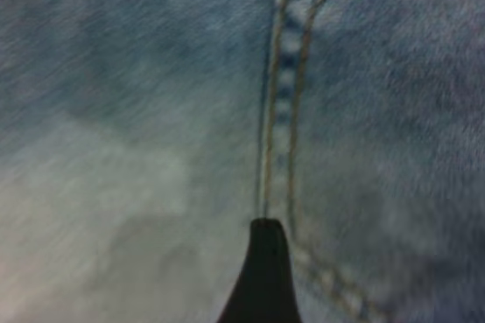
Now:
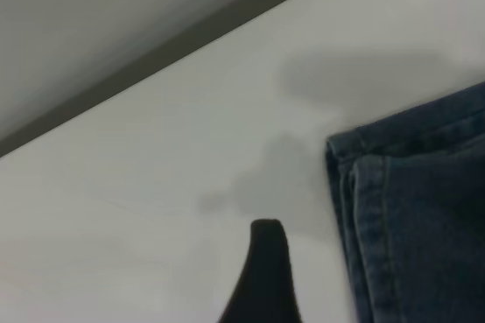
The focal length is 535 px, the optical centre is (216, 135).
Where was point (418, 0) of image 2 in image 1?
out of view
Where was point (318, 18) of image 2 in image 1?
out of view
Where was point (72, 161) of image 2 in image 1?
out of view
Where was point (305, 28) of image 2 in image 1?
out of view
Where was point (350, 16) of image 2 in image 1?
out of view
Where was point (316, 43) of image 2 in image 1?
out of view
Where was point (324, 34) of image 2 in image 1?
out of view
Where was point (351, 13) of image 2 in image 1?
out of view
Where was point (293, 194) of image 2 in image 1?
out of view
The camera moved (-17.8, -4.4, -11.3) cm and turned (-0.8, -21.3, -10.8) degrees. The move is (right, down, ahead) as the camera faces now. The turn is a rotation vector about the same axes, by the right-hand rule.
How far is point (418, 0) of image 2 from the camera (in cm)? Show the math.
Match in image 1: out of view, so can't triangulate
Estimated depth: about 26.3 cm
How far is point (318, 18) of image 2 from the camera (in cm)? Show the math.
Match in image 1: out of view, so can't triangulate
Estimated depth: about 28.0 cm
